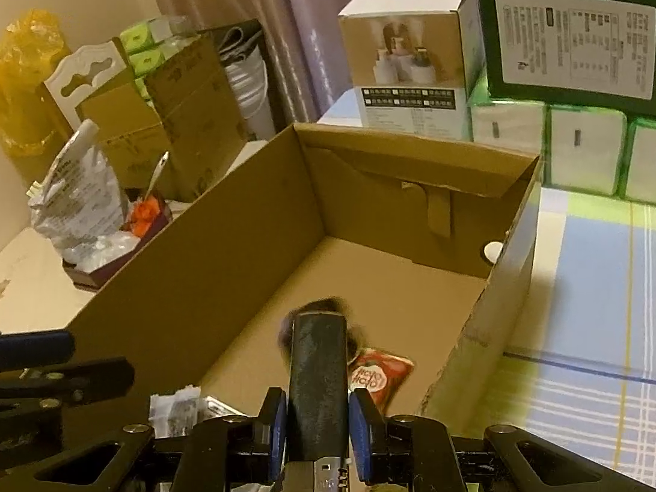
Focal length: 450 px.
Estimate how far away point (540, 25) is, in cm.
31.5
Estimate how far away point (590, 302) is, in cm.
32.5
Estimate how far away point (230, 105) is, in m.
1.337
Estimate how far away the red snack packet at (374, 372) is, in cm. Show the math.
True size ≈ 3.8 cm
Edges: (355, 359), (397, 387)
Size in the image = √((397 − 355)² + (387 − 359)²) = 50 px
Depth = focal length × true size ÷ size in the image = 450 × 3.8 ÷ 50 = 34.2 cm
